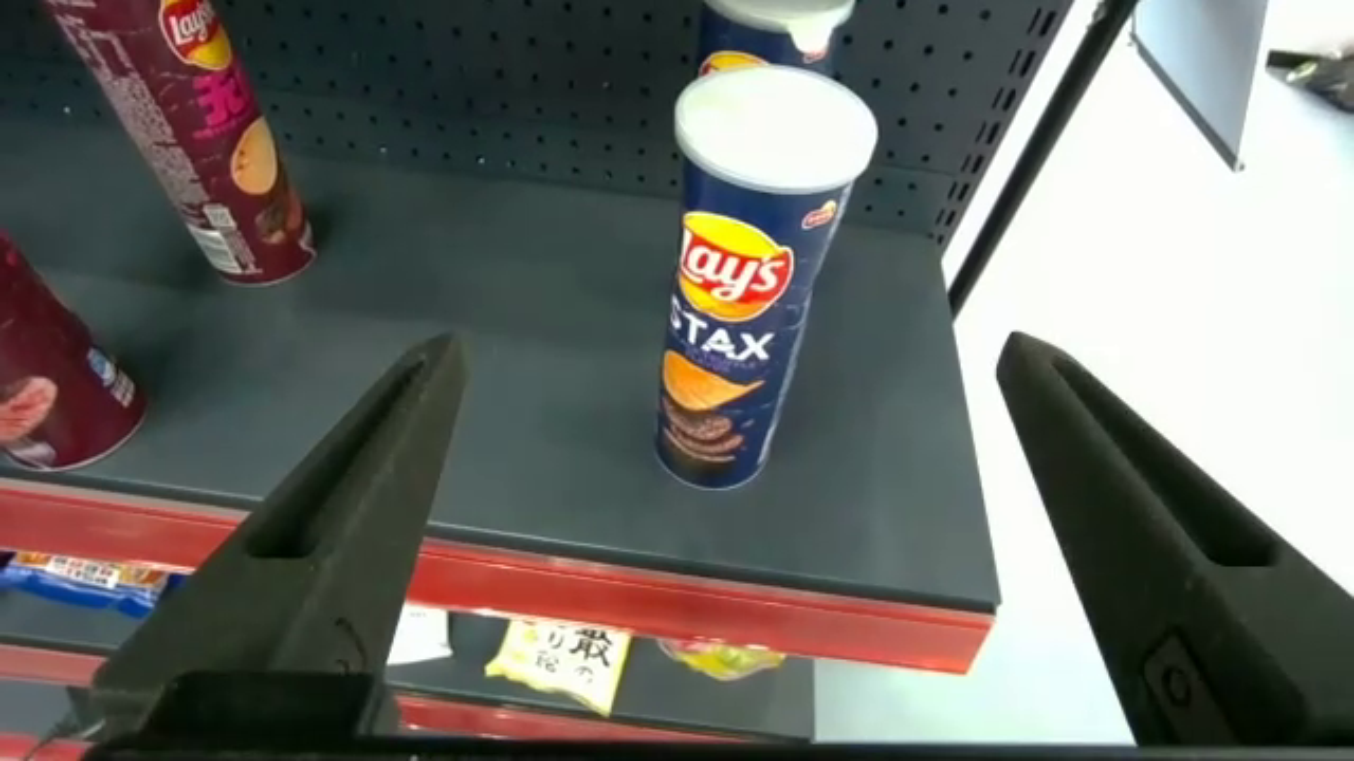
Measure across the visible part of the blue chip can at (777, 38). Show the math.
Physical size ≈ 6.0 cm
Edges: (701, 38), (836, 38)
Size in the image = 836 - 701 = 135 px
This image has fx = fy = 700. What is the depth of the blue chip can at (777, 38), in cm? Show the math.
Depth = focal length · physical size / size in the image = 700 · 6.0 / 135 = 31.1 cm
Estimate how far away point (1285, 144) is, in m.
2.50
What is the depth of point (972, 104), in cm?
45.8
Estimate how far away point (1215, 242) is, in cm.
213.4
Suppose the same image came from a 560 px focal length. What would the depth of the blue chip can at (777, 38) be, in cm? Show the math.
Depth = focal length · physical size / size in the image = 560 · 6.0 / 135 = 24.9 cm
